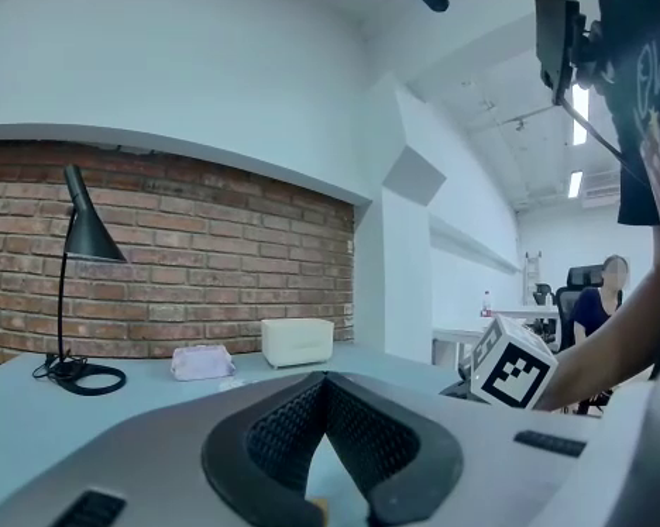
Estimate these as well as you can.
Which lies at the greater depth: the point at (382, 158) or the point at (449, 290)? The point at (449, 290).
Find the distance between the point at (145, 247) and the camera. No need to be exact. 21 in.
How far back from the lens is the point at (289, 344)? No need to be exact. 22 in.
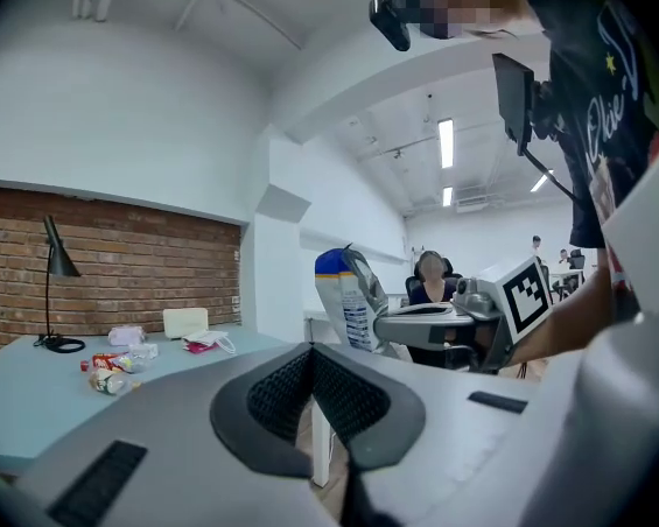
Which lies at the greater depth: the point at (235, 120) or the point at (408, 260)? The point at (408, 260).
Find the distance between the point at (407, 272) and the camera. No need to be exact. 212 in.
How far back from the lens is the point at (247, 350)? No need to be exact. 23 in.
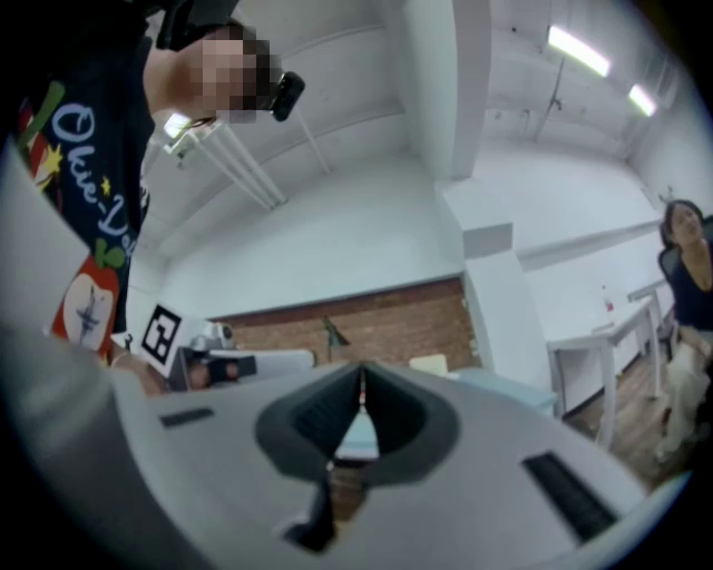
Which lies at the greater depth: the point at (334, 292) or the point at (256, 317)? The point at (256, 317).
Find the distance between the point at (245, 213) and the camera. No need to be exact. 82 in.
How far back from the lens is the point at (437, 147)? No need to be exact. 44 in.
